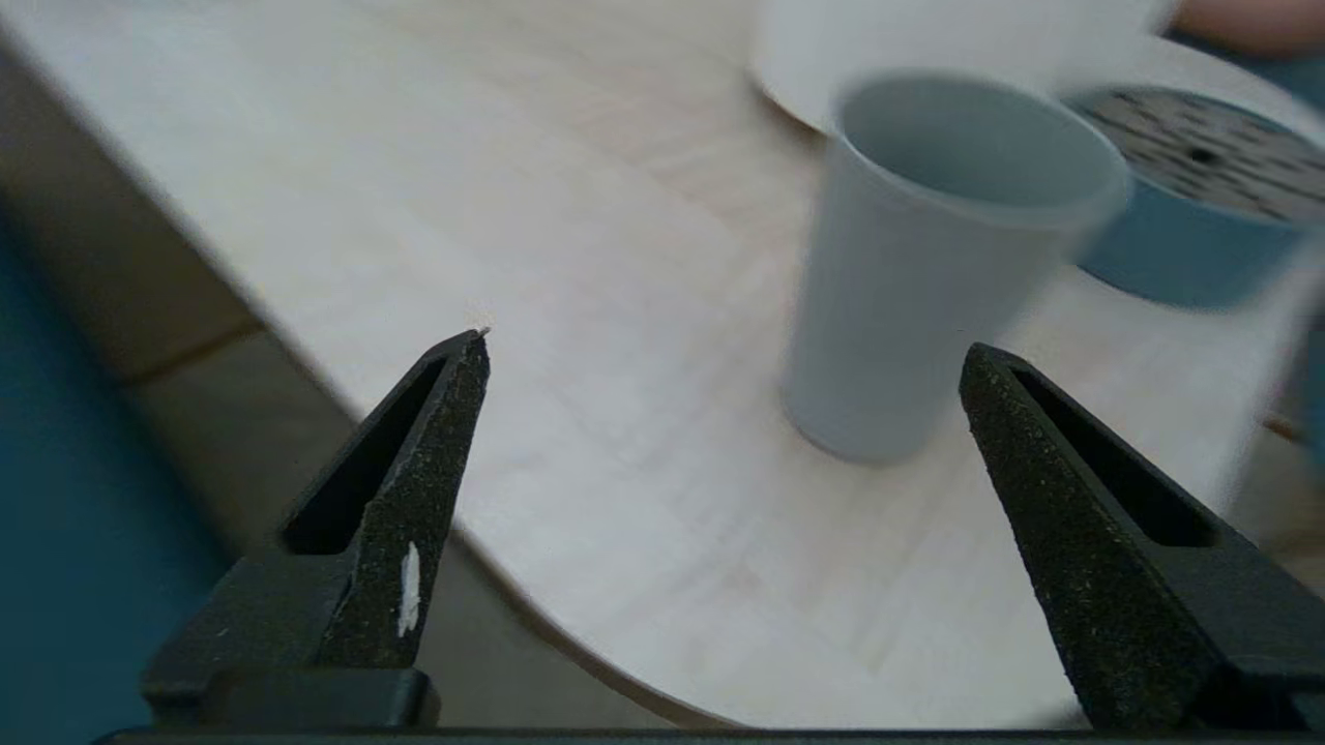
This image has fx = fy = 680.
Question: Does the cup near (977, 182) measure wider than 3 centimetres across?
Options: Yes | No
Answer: Yes

